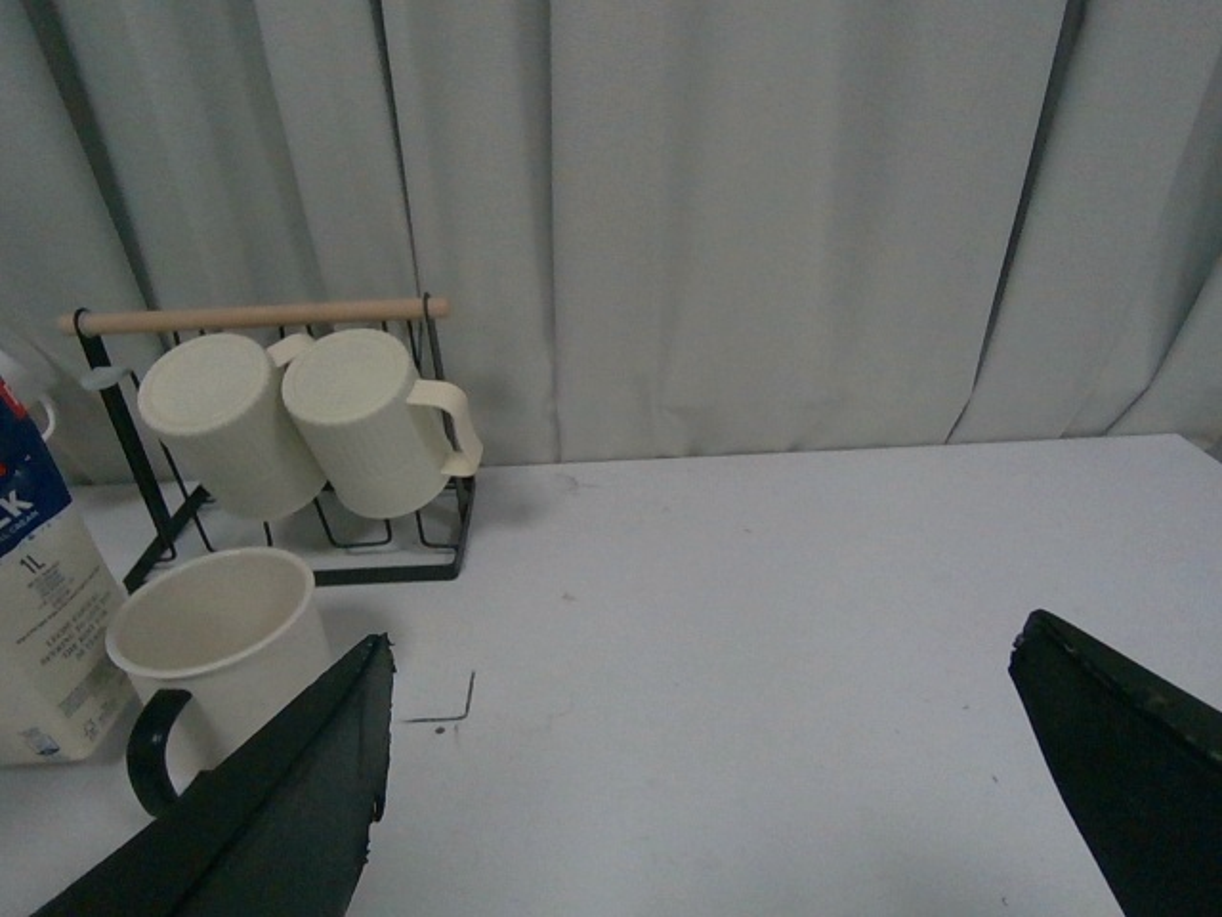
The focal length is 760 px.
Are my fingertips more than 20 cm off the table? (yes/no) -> yes
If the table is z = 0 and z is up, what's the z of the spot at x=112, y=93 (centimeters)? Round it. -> It's 30 cm up.
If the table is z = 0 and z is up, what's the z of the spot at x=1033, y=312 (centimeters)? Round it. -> Its height is 13 cm.
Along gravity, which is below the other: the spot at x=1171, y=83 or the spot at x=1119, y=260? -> The spot at x=1119, y=260 is lower.
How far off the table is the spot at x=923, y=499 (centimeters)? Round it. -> It's 0 cm up.
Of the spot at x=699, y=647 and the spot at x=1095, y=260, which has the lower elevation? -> The spot at x=699, y=647 is lower.
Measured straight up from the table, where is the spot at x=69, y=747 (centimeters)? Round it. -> Its height is 3 cm.
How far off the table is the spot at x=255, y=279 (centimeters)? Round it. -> Its height is 18 cm.
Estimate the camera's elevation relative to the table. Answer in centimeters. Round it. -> The camera is at 33 cm.
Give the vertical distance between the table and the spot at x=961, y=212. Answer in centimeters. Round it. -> It's 21 cm up.
